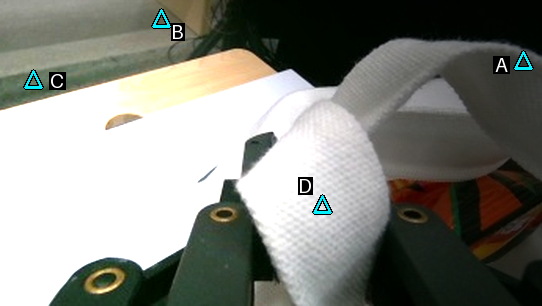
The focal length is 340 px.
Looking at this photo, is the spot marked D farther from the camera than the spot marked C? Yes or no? No
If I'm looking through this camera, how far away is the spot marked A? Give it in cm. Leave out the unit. 7.9
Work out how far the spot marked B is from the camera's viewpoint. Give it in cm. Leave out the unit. 189.0
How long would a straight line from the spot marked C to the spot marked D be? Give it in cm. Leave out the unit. 160.5
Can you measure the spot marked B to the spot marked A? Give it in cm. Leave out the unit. 206.7
